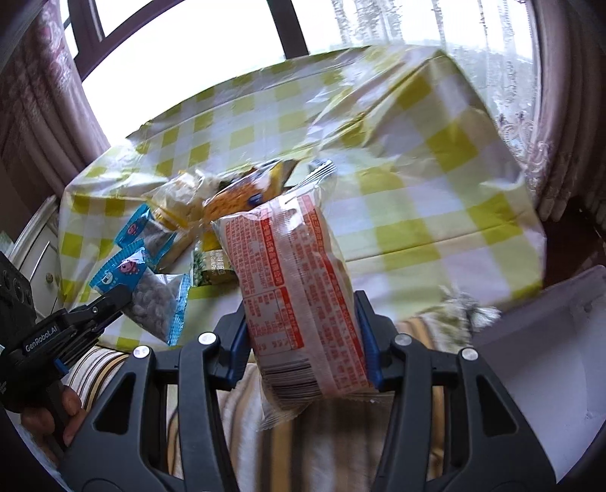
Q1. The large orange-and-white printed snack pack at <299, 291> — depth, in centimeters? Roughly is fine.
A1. 9

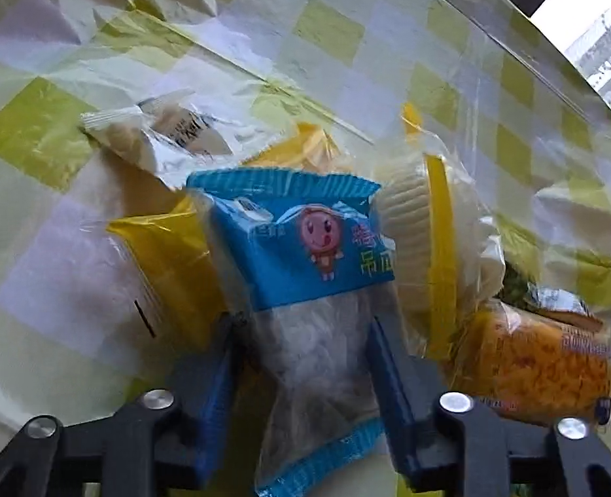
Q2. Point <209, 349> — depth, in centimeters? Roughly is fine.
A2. 10

